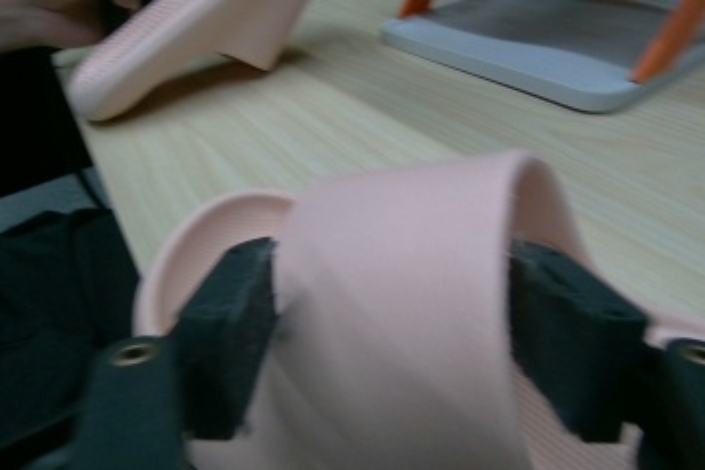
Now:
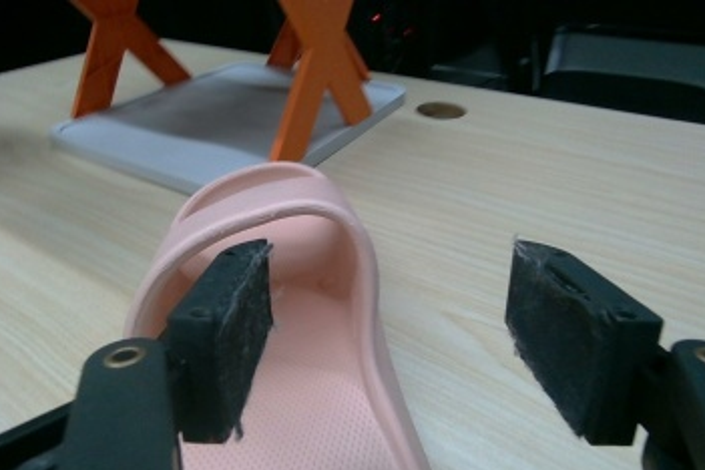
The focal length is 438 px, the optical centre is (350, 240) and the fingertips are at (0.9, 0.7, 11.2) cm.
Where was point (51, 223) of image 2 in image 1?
[403, 103]
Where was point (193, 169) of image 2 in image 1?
[537, 69]
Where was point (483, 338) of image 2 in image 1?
out of view
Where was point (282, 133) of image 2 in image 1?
[657, 42]
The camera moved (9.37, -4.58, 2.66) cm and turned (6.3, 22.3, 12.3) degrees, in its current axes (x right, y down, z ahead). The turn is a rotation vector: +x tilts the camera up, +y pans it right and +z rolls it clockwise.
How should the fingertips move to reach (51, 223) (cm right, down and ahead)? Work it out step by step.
In image 1: (403, 103)
Lens distortion: small
Corrected for the turn = (403, 103) rotated by (-6.3, -22.3, -12.3) degrees = (205, 160)
Shift in x = 205 - 51 = 154 px
Pixels from centre = 205 - 350 = -145 px
Depth = (focal length * move right - pixels from centre * move ahead) / shift = (438 * 9.37 - (-145) * 2.66) / 154 = (4104.06 - (-385.7)) / 154 = 4489.76 / 154 = 29.2 cm
Right of the camera ~ -20.2 cm
Down from the camera ~ -1.1 cm
From the fingertips = (right, down, depth) - fingertips = (-20.2, -1.1, 29.2) - (0.9, 0.7, 11.2) = (-21.1, -1.8, 18.0) cm
Would the fingertips close on that exact spot? no
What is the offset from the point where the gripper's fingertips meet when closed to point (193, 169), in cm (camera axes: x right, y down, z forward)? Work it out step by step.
In image 1: (537, 69)
Lens distortion: small
Corrected for the turn = (537, 69) rotated by (-6.3, -22.3, -12.3) degrees = (323, 117)
Shift in x = 323 - 193 = 130 px
Pixels from centre = 323 - 350 = -27 px
Depth = (focal length * move right - pixels from centre * move ahead) / shift = (438 * 9.37 - (-27) * 2.66) / 130 = (4104.06 - (-71.82)) / 130 = 4175.88 / 130 = 32.1 cm
Right of the camera = (x - centre x) * depth / focal length = (193 - 350) * 32.1 / 438 = -11.5 cm
Down from the camera = (y - centre y) * depth / focal length = (169 - 240) * 32.1 / 438 = -5.2 cm
From the fingertips = (right, down, depth) - fingertips = (-11.5, -5.2, 32.1) - (0.9, 0.7, 11.2) = (-12.4, -5.9, 20.9) cm
Would the fingertips close on that exact spot? no
